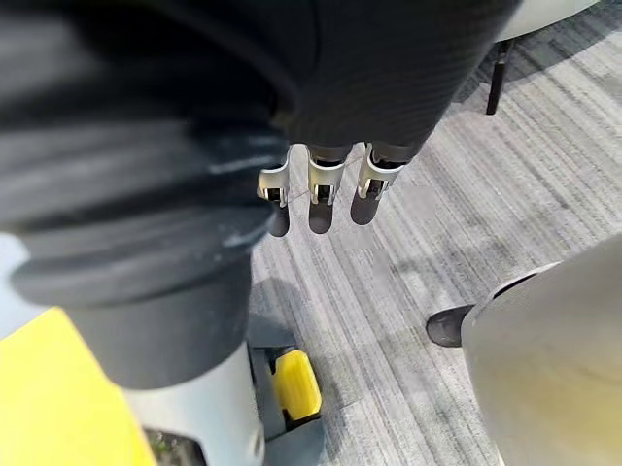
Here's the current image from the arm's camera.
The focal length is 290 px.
Taking depth into account, what's the distance between the spot at pixel column 328, row 290 and the spot at pixel column 528, row 356, in cm?
Answer:
51.9 cm
Which one is less deep in the scene, the spot at pixel column 528, row 356 or the spot at pixel column 572, row 171?
Answer:
the spot at pixel column 528, row 356
Tell me which of the spot at pixel column 328, row 290 and the spot at pixel column 217, row 67 is more distant from the lens.
Answer:
the spot at pixel column 328, row 290
The spot at pixel column 455, row 361 is how far from the spot at pixel column 217, row 67, in cm?
Answer:
58.5 cm
